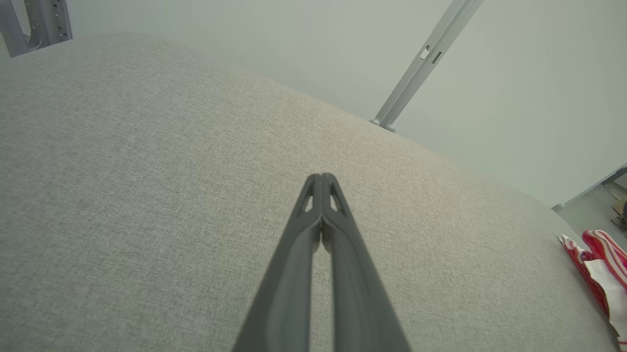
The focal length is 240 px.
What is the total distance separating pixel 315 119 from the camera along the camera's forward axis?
356 mm

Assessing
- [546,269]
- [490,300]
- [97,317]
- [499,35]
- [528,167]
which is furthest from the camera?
[528,167]

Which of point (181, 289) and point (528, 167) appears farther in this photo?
point (528, 167)

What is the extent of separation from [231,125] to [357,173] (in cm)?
16.2

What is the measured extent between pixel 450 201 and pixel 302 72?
1.710 ft

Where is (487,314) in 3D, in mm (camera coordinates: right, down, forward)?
(178, 149, 235)

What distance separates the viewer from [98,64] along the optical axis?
10.28 inches

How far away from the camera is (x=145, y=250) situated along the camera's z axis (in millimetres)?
158

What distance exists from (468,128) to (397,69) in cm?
33.8

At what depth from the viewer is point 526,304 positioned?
0.876 ft

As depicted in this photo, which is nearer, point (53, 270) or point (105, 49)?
point (53, 270)

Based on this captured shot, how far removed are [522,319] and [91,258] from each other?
0.40 metres

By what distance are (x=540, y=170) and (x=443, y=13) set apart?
776 mm

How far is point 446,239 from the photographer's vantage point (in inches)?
11.25

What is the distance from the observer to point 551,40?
0.59 m

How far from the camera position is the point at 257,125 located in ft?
0.95

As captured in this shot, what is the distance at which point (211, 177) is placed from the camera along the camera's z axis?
0.21 metres

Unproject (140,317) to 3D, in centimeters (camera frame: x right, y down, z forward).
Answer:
(-10.3, 8.8, 13.6)

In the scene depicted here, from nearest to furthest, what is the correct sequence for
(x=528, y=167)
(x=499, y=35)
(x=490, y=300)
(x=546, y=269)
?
(x=490, y=300) → (x=546, y=269) → (x=499, y=35) → (x=528, y=167)

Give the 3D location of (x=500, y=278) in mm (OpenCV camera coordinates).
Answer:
(224, 132, 277)

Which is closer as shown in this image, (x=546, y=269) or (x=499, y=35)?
(x=546, y=269)

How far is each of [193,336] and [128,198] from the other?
0.11m

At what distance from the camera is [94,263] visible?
0.14 metres
